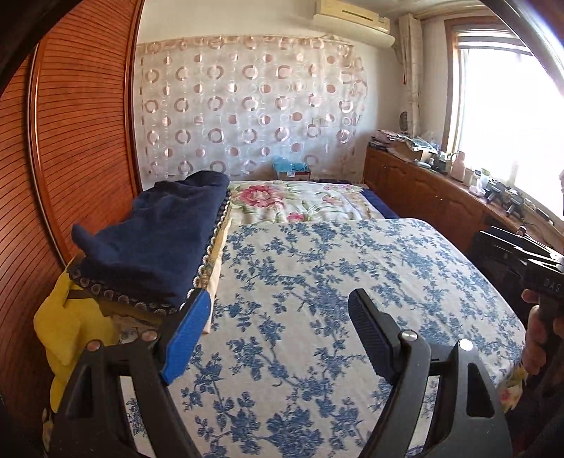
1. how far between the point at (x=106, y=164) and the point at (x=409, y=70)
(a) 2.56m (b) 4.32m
a
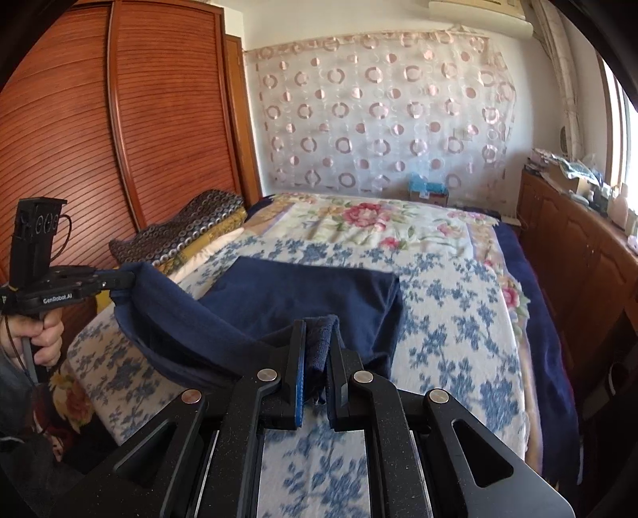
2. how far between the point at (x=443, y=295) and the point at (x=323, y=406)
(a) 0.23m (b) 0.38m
a
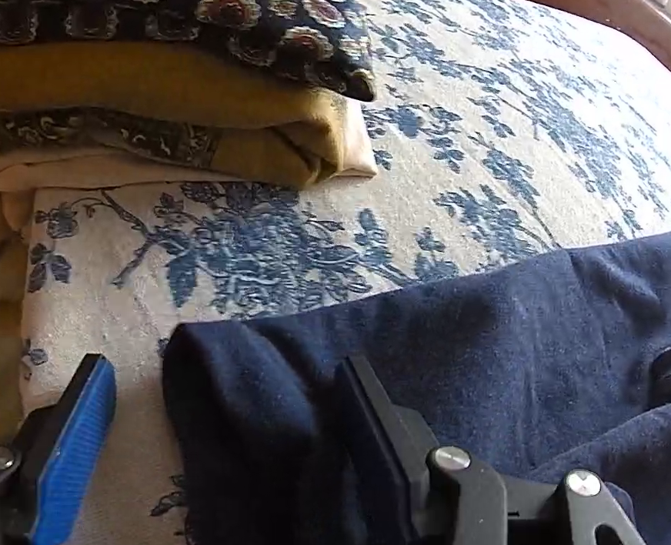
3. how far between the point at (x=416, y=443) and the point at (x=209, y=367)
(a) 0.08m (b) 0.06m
b
